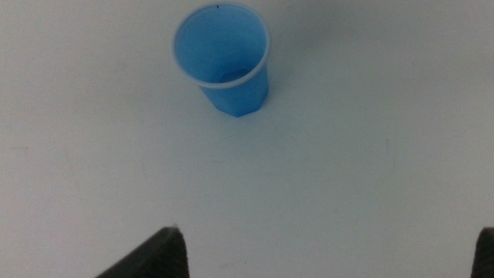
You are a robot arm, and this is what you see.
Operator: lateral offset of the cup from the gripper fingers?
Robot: Left 0.076 m
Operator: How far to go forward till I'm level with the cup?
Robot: 0.301 m
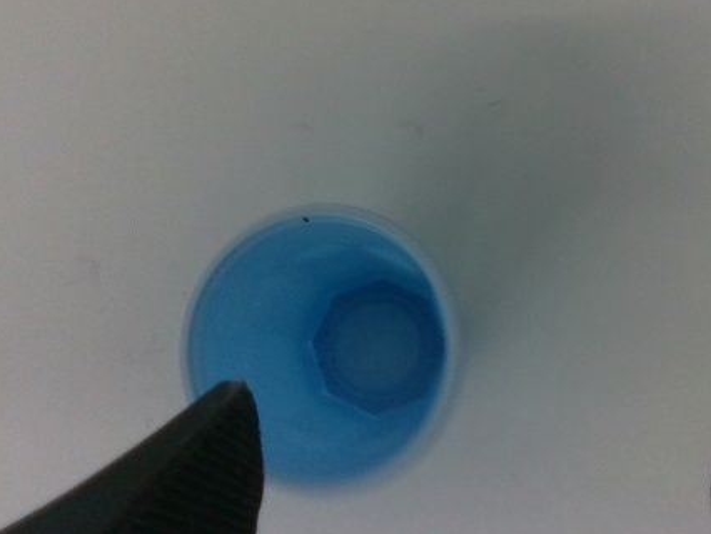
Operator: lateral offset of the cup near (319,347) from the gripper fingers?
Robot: Left 0.050 m
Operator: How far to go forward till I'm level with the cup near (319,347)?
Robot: 0.134 m
